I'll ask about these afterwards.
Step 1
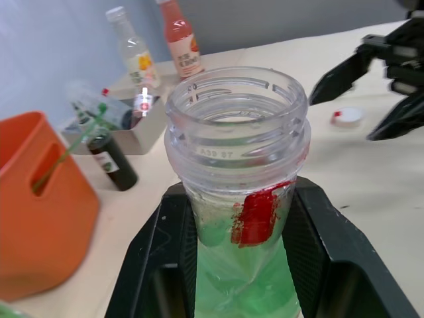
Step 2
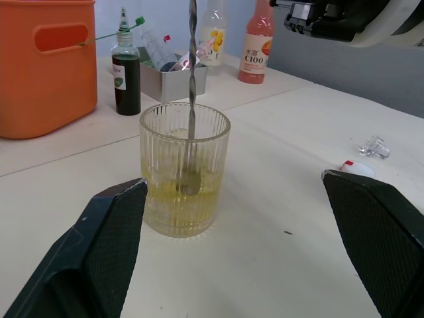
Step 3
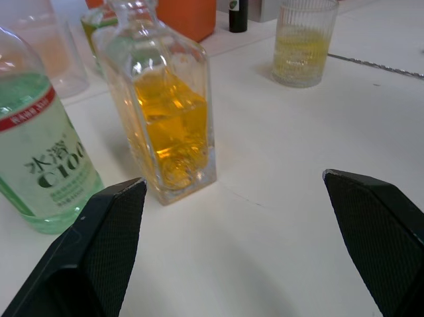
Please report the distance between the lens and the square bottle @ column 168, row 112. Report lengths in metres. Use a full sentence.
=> The distance from the camera to the square bottle @ column 168, row 112 comes out to 0.170 m.
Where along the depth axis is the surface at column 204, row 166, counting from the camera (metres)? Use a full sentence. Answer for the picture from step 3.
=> The distance from the camera to the surface at column 204, row 166 comes out to 0.213 m.
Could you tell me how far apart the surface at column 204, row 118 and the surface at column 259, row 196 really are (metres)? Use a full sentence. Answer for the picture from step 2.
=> The real-world distance between the surface at column 204, row 118 and the surface at column 259, row 196 is approximately 0.107 m.
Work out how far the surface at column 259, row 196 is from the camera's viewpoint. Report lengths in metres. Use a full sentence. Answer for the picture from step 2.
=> The surface at column 259, row 196 appears at a camera distance of 0.278 m.
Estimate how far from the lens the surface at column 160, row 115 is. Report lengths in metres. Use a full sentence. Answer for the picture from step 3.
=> The z-distance from the camera to the surface at column 160, row 115 is 0.168 m.
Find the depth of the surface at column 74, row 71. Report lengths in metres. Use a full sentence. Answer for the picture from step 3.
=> The surface at column 74, row 71 sits 0.352 m from the camera.
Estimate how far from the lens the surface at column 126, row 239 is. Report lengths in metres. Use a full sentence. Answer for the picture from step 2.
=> The range from the camera to the surface at column 126, row 239 is 0.076 m.
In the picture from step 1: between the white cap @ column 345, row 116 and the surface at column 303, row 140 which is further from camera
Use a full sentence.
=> Of the white cap @ column 345, row 116 and the surface at column 303, row 140, the camera is farther from the white cap @ column 345, row 116.
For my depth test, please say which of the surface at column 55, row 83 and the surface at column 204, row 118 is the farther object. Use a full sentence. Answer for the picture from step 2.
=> When the surface at column 55, row 83 and the surface at column 204, row 118 are compared by camera distance, the farther is the surface at column 55, row 83.
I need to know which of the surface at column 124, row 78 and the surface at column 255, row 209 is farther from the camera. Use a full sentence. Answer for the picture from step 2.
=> Between the surface at column 124, row 78 and the surface at column 255, row 209, the object deeper in the scene is the surface at column 124, row 78.
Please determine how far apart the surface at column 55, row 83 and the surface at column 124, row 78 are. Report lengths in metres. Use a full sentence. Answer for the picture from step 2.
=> The surface at column 55, row 83 and the surface at column 124, row 78 sit about 0.091 m from each other.
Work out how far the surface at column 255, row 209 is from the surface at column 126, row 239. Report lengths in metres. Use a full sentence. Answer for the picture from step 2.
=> The direct distance between the surface at column 255, row 209 and the surface at column 126, row 239 works out to 0.199 m.
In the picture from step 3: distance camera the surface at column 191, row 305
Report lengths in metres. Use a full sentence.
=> From the lens, the surface at column 191, row 305 is about 0.150 m away.
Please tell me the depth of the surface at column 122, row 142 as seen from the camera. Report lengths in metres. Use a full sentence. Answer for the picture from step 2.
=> The camera is separated from the surface at column 122, row 142 by 0.339 m.
